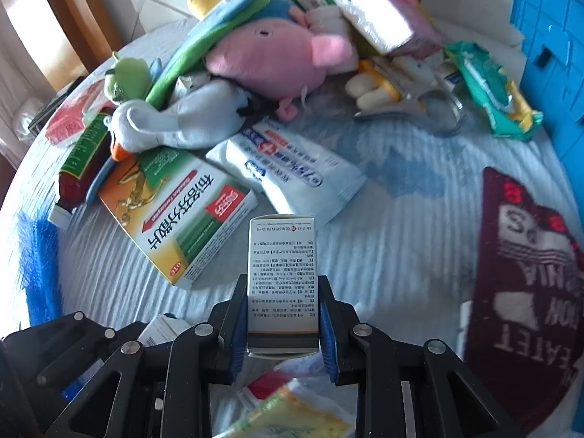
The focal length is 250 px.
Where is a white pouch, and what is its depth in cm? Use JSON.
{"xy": [303, 177], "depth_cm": 16.0}
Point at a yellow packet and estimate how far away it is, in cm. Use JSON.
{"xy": [296, 426], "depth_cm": 9.7}
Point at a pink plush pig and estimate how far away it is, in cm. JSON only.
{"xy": [273, 57], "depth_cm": 17.0}
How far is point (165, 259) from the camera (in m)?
0.151
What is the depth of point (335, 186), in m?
0.163
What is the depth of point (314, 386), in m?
0.120
